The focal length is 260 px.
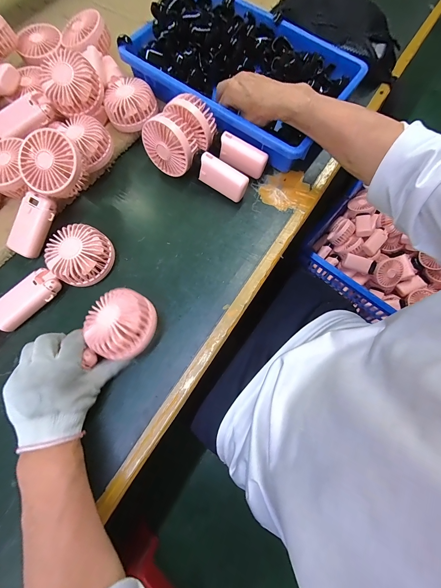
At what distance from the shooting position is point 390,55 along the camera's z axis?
46.7 cm

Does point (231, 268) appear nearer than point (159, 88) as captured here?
Yes

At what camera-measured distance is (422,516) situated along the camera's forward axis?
161 mm

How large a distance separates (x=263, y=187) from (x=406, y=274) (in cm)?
63.9

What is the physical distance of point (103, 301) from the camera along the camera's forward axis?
1.122 ft

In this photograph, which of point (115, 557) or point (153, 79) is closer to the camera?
point (115, 557)

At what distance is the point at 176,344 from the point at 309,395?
0.639 ft

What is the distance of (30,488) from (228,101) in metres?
0.54

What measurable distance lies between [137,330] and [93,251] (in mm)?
139

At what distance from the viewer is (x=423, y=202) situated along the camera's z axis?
307 mm

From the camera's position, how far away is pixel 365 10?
1.485 ft

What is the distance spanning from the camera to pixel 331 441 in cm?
27.0

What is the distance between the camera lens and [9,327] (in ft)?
1.19

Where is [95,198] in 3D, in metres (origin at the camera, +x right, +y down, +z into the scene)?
(-0.212, -0.163, 0.442)

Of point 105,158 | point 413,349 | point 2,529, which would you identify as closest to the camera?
point 413,349

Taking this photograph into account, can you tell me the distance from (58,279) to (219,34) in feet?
1.66

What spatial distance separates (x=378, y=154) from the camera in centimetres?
33.3

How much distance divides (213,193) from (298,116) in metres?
0.17

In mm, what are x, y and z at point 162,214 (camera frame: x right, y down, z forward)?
(-96, -133, 428)

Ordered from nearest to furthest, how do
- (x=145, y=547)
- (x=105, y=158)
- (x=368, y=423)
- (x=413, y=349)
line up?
1. (x=368, y=423)
2. (x=413, y=349)
3. (x=105, y=158)
4. (x=145, y=547)

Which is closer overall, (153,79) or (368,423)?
(368,423)

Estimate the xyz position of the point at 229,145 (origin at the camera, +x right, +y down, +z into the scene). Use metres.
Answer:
(0.014, -0.238, 0.409)

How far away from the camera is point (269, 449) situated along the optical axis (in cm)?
36.4
